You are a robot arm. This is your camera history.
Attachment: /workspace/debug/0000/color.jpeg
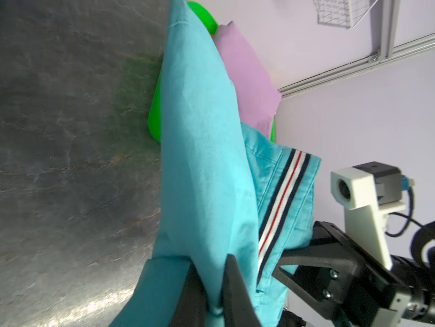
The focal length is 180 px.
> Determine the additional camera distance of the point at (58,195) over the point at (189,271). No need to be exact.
The camera's distance to the point at (58,195) is greater than its distance to the point at (189,271) by 151 millimetres.
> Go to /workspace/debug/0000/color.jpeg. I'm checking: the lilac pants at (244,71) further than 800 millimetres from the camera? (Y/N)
N
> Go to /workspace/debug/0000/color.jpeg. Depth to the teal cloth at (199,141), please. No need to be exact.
The estimated depth of the teal cloth at (199,141) from the camera is 89 millimetres.
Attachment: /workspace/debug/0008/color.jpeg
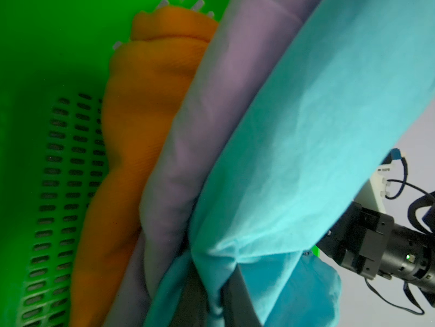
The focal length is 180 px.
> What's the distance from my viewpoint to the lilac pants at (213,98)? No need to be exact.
The lilac pants at (213,98) are at a depth of 63 millimetres.
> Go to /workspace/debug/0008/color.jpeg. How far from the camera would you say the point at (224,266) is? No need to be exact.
The scene depth at the point at (224,266) is 67 millimetres.
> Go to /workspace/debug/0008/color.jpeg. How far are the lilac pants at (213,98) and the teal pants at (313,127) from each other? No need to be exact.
The Euclidean distance from the lilac pants at (213,98) to the teal pants at (313,127) measures 32 millimetres.
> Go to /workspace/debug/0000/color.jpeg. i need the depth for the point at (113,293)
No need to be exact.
The distance between the lens and the point at (113,293) is 265 millimetres.
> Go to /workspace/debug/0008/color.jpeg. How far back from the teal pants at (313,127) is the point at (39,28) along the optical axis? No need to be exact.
How much farther the point at (39,28) is than the teal pants at (313,127) from the camera: 32 millimetres.
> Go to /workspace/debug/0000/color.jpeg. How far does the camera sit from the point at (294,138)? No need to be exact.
From where the picture was taken, the point at (294,138) is about 816 millimetres away.
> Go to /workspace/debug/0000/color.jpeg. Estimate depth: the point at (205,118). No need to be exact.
The distance from the camera to the point at (205,118) is 95 millimetres.
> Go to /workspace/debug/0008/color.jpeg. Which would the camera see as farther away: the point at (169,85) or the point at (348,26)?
Ranking the point at (169,85) and the point at (348,26) by depth, the farther comes out as the point at (169,85).
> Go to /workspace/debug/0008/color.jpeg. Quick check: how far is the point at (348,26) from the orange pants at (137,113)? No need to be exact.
The distance from the point at (348,26) to the orange pants at (137,113) is 81 millimetres.
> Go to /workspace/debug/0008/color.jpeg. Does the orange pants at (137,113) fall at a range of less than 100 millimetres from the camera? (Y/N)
Y
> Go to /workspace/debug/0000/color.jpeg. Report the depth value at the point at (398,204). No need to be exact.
The point at (398,204) is at a depth of 163 millimetres.
